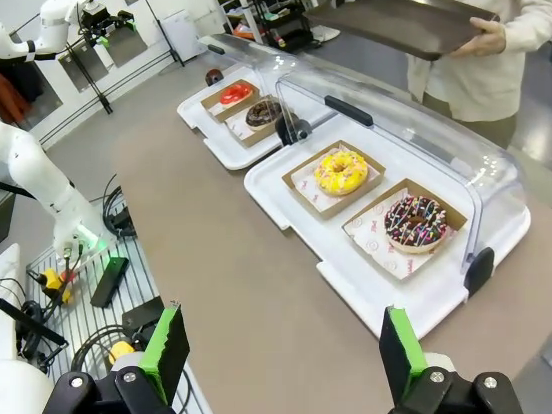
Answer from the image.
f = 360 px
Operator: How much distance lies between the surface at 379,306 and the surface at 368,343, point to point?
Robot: roughly 2.0 in
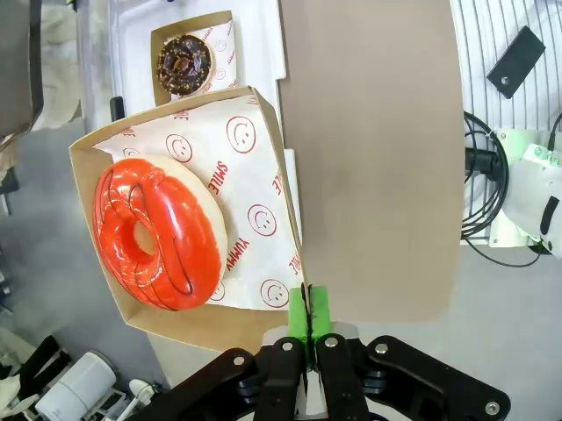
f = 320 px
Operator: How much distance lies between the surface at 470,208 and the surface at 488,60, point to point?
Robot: roughly 11.2 in
